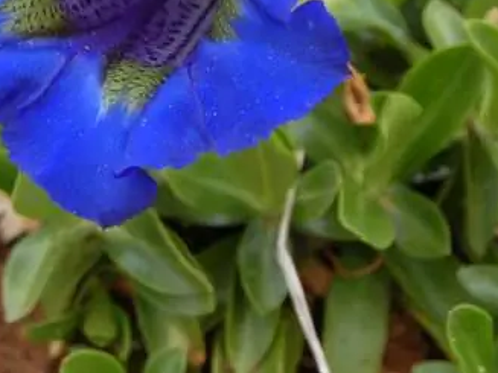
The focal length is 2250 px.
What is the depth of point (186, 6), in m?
0.242
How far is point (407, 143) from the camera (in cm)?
25.4
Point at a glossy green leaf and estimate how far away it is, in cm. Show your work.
Position in the image: (439, 102)
Edges: (405, 175), (463, 44)
Size in pixels = √((463 − 405)² + (175 − 44)²) = 143 px
Actual size ≈ 1.6 cm
Depth = focal length × actual size / size in pixels = 2250 × 1.6 / 143 = 25.2 cm
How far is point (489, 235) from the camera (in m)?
0.255
